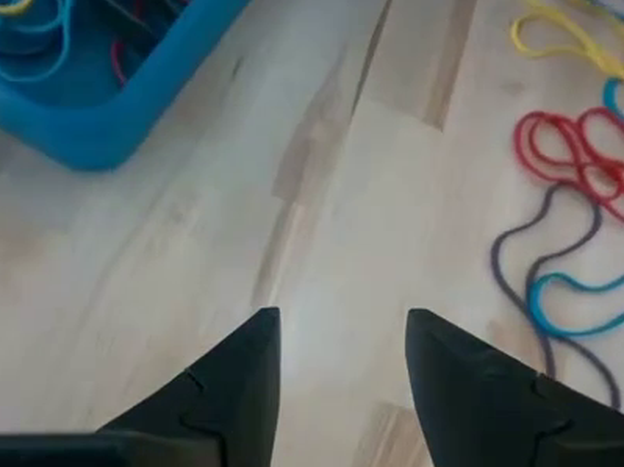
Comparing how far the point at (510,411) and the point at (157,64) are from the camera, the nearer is the point at (510,411).
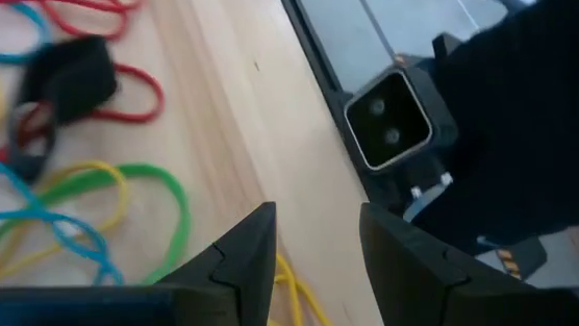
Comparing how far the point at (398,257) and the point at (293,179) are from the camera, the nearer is the point at (398,257).
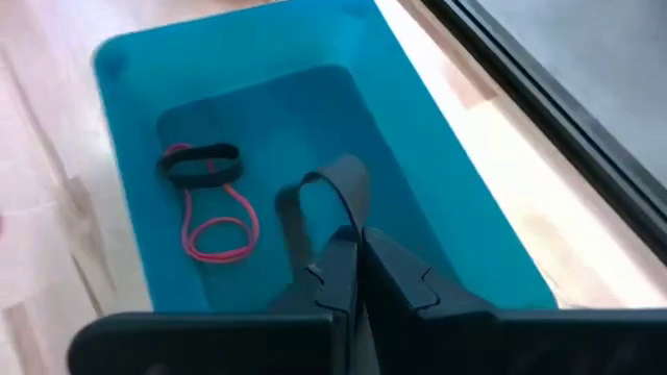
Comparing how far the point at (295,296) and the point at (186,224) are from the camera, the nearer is the point at (295,296).
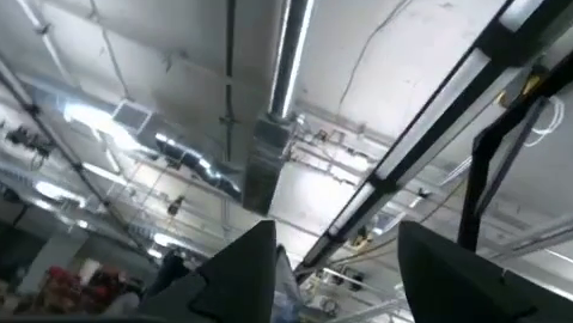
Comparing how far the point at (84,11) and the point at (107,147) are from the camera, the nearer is the point at (84,11).
